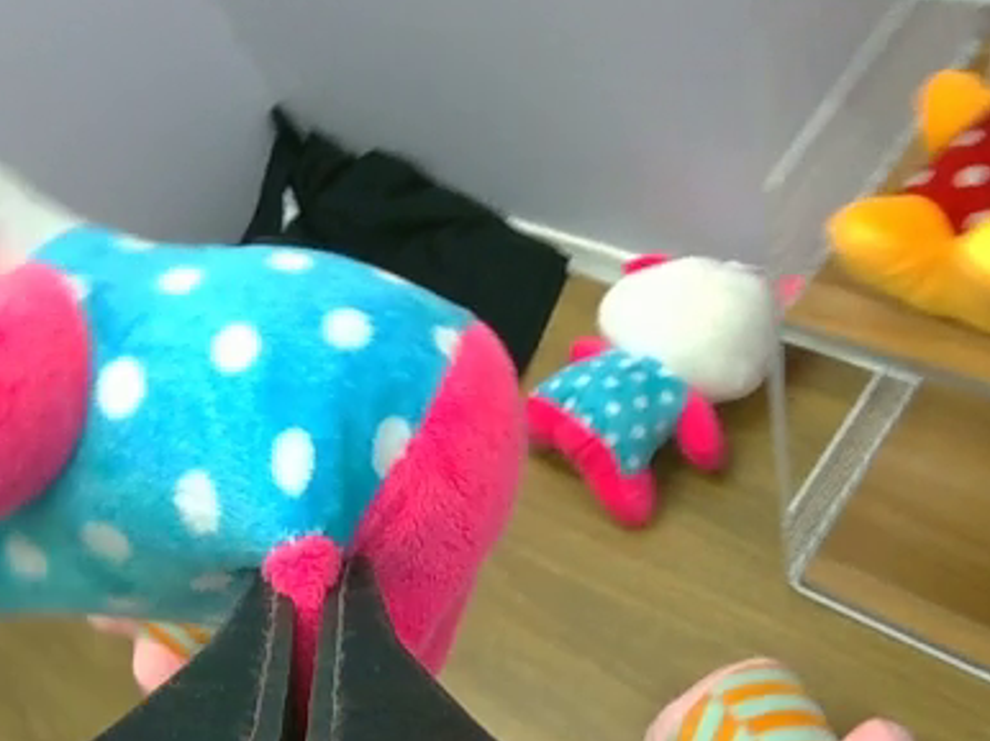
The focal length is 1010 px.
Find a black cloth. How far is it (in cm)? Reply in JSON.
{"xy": [373, 208], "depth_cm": 88.7}
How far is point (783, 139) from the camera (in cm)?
59.9
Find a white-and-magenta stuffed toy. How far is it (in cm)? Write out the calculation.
Location: (688, 347)
Edges: (588, 482), (746, 268)
Size in the image = sqrt((746 - 588)^2 + (482 - 268)^2) = 266 px
Real size: about 17.8 cm
Depth = focal length * real size / size in the image = 1010 * 17.8 / 266 = 67.6 cm
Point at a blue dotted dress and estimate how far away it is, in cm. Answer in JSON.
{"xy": [265, 375], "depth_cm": 13.7}
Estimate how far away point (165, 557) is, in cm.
13.8
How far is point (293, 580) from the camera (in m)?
0.128
